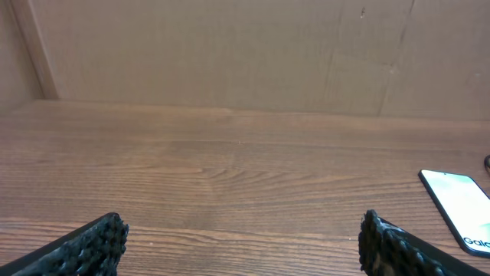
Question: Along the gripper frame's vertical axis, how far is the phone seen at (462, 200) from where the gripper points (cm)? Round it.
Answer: The TCP, moving up or down in the gripper frame to center on the phone seen at (462, 200), needs to go 16cm down.

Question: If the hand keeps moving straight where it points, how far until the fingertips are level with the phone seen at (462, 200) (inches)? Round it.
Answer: About 8in.

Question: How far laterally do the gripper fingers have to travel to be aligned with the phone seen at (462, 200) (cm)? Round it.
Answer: 31cm to the right to line up with the phone seen at (462, 200).

